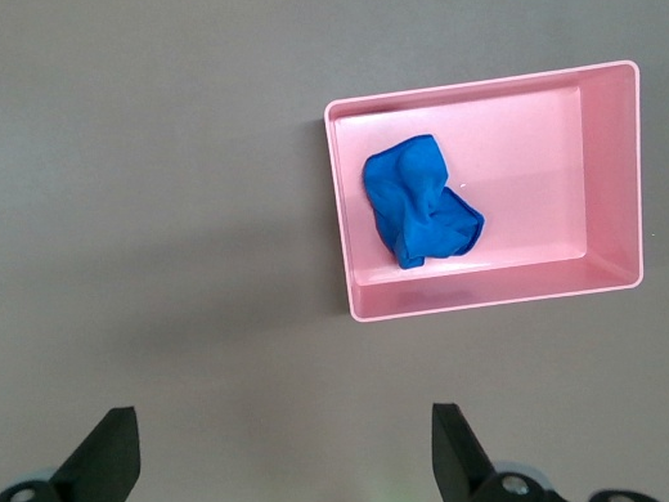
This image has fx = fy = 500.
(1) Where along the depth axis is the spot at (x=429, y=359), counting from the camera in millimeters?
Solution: About 667 mm.
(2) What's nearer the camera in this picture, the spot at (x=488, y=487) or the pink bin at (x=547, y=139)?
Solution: The spot at (x=488, y=487).
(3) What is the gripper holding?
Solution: Nothing; its fingers are empty.
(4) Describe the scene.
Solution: A pink rectangular bin sits on a plain grey surface, with a crumpled blue cloth inside it. Two dark gripper fingers show at the bottom edge of the view.
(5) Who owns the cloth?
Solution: The photo can't tell.
